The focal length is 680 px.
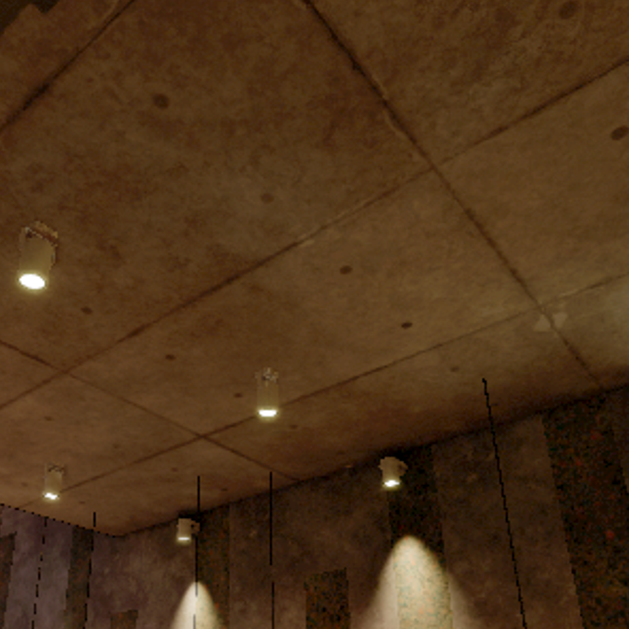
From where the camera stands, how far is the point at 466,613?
17.7 feet

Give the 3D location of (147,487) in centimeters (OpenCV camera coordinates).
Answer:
(-179, 187, 695)

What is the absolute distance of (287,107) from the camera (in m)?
3.30

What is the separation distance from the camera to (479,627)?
5.28m

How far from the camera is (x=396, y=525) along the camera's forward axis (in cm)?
615

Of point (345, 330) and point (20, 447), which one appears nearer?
point (345, 330)

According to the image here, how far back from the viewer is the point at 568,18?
309 centimetres

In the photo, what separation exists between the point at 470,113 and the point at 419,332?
1.75 m

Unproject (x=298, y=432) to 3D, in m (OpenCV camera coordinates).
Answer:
(-0.15, 1.08, 6.01)

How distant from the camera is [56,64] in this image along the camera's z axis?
9.94 feet

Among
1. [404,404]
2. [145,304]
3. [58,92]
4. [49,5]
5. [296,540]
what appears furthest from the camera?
[296,540]

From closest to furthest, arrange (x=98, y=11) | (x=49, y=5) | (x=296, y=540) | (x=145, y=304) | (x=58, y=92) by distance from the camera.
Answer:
(x=49, y=5) < (x=98, y=11) < (x=58, y=92) < (x=145, y=304) < (x=296, y=540)

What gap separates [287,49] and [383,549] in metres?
4.50

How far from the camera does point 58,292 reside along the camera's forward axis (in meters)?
4.22

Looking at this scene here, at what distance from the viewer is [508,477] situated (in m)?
5.79

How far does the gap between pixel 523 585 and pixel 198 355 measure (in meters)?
3.13

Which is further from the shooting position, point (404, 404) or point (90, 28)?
point (404, 404)

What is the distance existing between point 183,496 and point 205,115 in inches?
195

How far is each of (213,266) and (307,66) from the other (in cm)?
135

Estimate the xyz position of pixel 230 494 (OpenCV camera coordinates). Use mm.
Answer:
(-928, 1992, 7207)

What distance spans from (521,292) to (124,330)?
2586 mm

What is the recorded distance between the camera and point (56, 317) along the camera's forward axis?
4.43 meters
